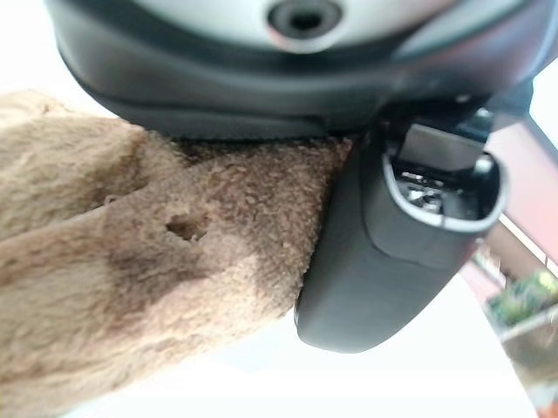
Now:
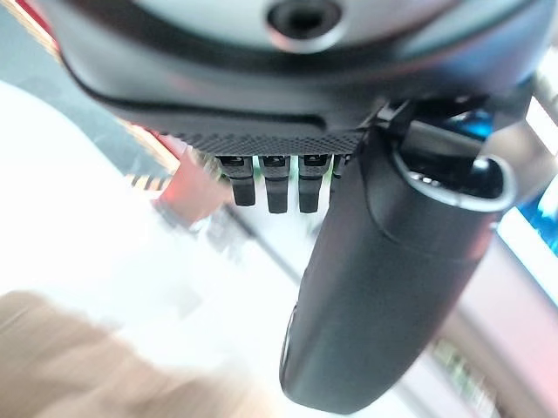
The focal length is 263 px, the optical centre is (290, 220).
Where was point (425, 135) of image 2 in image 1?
on the gripper
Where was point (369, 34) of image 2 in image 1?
on the gripper
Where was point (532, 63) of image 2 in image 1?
on the gripper
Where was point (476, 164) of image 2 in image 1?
on the gripper
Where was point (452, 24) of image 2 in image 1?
on the gripper
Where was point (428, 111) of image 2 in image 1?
on the gripper
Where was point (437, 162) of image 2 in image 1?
on the gripper
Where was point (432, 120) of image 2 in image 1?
on the gripper
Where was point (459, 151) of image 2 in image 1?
on the gripper
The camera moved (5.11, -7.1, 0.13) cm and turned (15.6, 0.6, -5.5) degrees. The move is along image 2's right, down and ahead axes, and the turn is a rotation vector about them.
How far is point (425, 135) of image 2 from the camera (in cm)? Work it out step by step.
Same point in image 1: it moves with the camera, so can't triangulate
Depth by eye ≈ 5.4 cm
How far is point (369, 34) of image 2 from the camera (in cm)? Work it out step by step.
Same point in image 1: it moves with the camera, so can't triangulate
Depth by eye ≈ 4.1 cm
